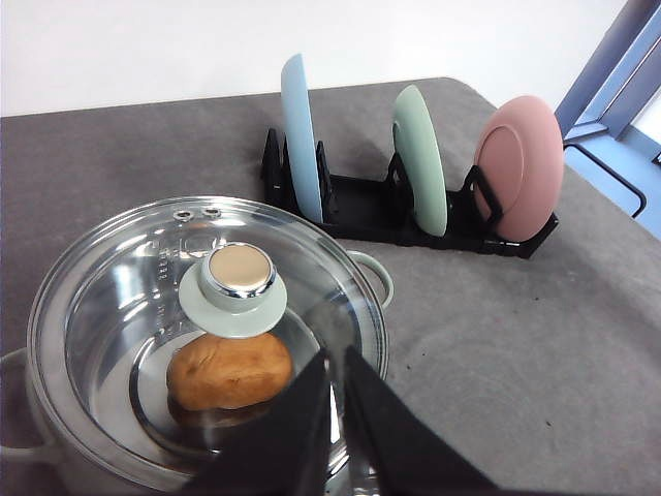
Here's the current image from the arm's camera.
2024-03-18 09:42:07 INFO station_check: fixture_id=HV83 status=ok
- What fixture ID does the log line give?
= HV83
- How far is the potato at column 229, row 369 from where the picture was taken? In millimeters, please. Leave out the unit.
= 352
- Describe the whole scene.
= A pot with a clear lid stands on a dark grey surface, and a brown, potato-like object shows through the lid. Behind it, a black rack holds a blue, a green and a pink plate. Dark, blurry gripper parts show at the bottom of the picture.
- How far into the scene is the surface at column 48, row 135, counting from the camera? In millimeters, please. Leave out the unit.
= 607
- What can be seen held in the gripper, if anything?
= Nothing that can be seen
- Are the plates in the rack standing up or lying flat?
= Standing up
